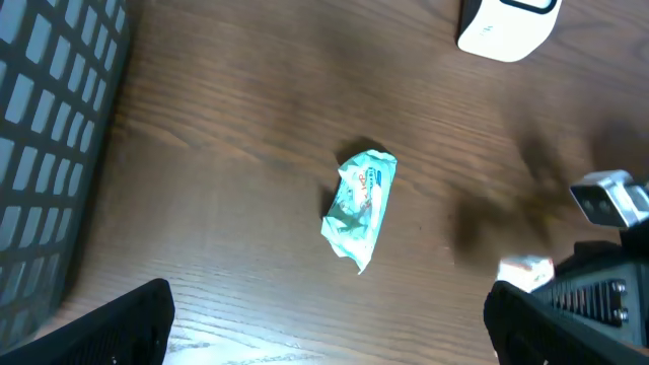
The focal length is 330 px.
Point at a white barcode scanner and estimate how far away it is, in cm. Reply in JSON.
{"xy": [506, 24], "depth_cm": 35.5}
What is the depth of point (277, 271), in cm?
33.5
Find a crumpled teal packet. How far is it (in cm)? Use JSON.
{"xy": [357, 203], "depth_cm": 32.7}
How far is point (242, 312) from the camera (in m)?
0.325
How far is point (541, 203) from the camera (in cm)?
39.9
